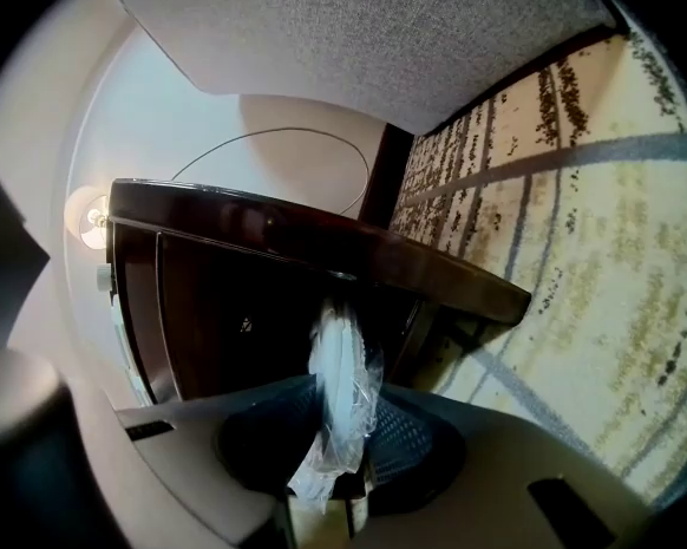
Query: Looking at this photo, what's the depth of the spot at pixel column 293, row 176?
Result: About 22.0 in.
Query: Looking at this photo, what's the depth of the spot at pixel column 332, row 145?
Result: About 21.5 in.
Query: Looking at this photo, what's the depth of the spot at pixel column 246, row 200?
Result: About 3.3 in.
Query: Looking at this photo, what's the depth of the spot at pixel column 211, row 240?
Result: About 4.1 in.
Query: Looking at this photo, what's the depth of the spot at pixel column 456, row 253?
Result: About 9.4 in.
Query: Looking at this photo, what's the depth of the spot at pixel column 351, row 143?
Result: About 21.6 in.
